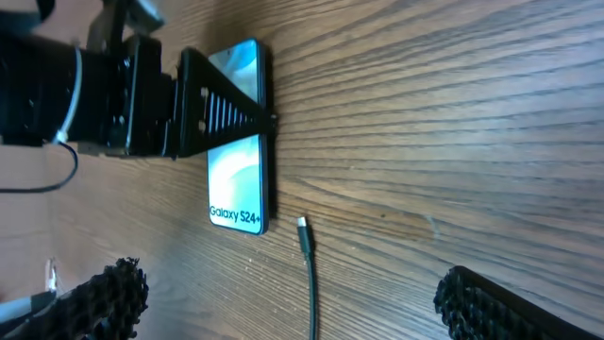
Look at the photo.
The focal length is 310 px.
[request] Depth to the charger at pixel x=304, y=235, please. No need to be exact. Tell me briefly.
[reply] Roughly 0.23 m from the viewpoint.
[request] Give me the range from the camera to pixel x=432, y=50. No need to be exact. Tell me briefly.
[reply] 0.17 m from the camera.
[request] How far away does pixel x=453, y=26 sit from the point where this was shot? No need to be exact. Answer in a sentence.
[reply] I'd estimate 0.17 m.
